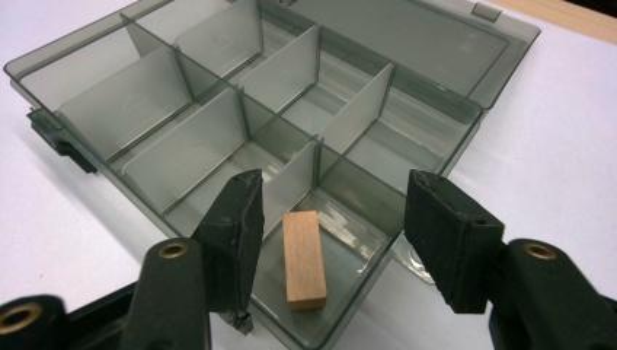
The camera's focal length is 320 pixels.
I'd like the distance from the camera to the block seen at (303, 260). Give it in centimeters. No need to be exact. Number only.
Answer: 11
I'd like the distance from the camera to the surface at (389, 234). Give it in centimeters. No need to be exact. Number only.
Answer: 15
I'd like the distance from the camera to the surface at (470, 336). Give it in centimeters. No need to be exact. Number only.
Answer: 13
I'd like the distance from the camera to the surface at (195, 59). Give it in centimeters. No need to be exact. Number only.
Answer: 18
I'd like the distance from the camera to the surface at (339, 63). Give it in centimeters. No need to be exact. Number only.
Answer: 19
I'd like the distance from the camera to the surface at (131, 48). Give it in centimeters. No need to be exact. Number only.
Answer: 19
